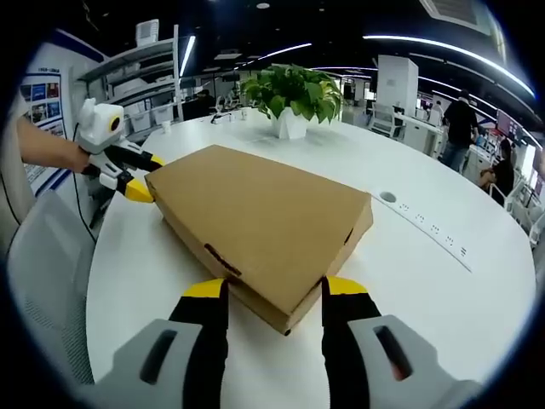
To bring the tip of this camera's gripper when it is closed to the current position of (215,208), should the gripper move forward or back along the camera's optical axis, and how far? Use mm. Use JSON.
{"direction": "forward", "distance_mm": 30}

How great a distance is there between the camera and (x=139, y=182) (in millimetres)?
206

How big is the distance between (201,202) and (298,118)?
1.835 ft

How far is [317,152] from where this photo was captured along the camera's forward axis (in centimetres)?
53.2

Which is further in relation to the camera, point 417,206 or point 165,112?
point 165,112

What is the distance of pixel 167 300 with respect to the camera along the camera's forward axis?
0.545 ft

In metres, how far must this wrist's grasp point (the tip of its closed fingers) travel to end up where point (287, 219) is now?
0.044

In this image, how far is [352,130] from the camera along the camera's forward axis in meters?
0.823

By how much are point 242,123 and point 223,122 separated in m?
0.198

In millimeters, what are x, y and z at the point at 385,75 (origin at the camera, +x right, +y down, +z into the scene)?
(3196, -3590, 3409)

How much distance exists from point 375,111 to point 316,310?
3.403 metres

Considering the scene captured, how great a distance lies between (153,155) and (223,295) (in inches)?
11.56

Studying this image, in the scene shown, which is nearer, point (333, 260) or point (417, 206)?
point (333, 260)

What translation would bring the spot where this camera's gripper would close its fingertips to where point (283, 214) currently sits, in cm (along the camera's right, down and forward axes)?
(-0.3, -4.5, 2.1)

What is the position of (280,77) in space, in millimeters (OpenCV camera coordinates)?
(23, -387, 468)

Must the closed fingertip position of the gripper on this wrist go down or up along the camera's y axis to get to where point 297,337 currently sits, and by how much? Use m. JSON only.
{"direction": "down", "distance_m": 0.079}

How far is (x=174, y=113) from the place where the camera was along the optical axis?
192.1 cm

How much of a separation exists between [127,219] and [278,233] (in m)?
0.354

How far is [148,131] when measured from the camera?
1654 millimetres

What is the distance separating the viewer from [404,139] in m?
2.191

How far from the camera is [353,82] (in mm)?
4692

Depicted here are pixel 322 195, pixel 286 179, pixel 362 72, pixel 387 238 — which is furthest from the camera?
pixel 362 72

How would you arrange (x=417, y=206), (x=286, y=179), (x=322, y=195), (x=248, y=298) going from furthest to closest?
(x=417, y=206), (x=286, y=179), (x=322, y=195), (x=248, y=298)

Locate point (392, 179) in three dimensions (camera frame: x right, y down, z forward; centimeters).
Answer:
(31.2, -5.8, 39.4)

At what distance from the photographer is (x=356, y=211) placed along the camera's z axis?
150 mm

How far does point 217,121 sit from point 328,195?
3.558 ft
